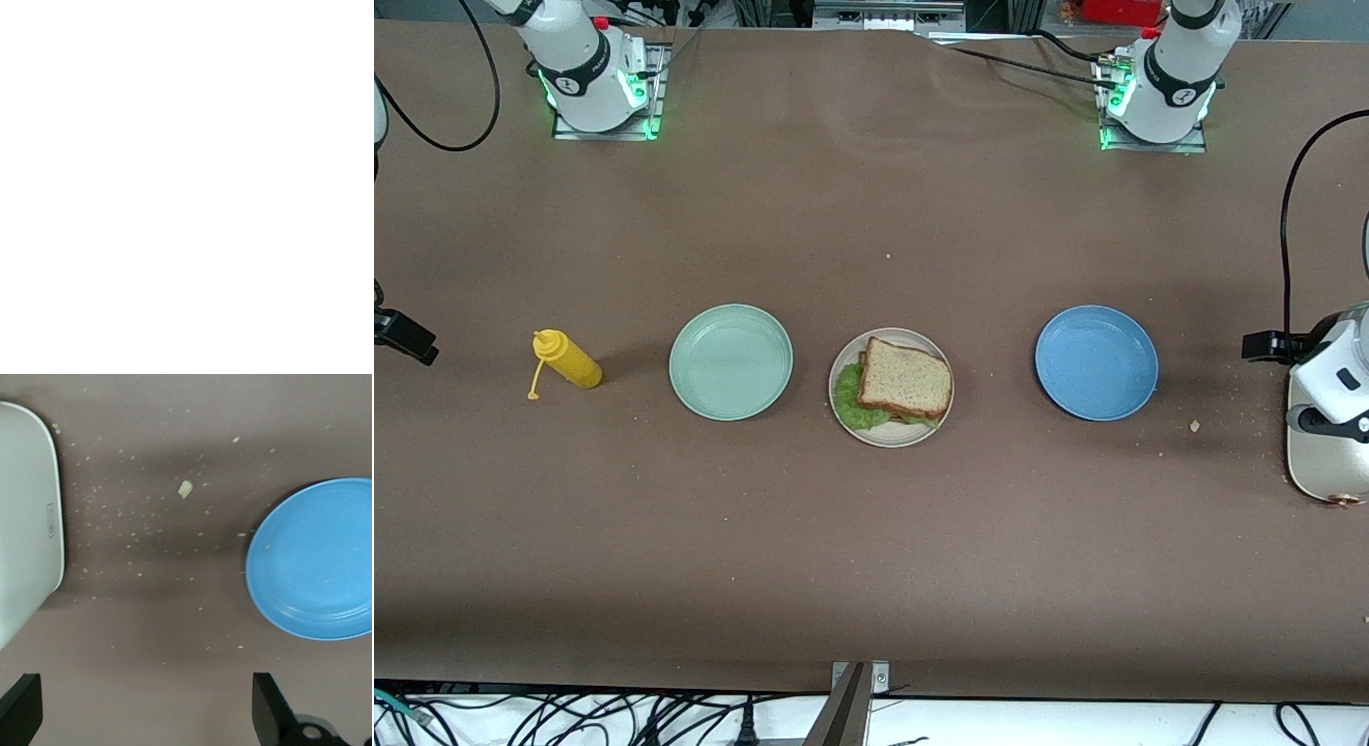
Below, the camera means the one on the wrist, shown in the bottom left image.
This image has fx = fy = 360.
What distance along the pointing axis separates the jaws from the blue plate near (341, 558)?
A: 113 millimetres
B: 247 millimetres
B: 247 millimetres
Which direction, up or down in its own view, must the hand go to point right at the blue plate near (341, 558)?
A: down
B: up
B: up
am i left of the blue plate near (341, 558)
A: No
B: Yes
B: Yes
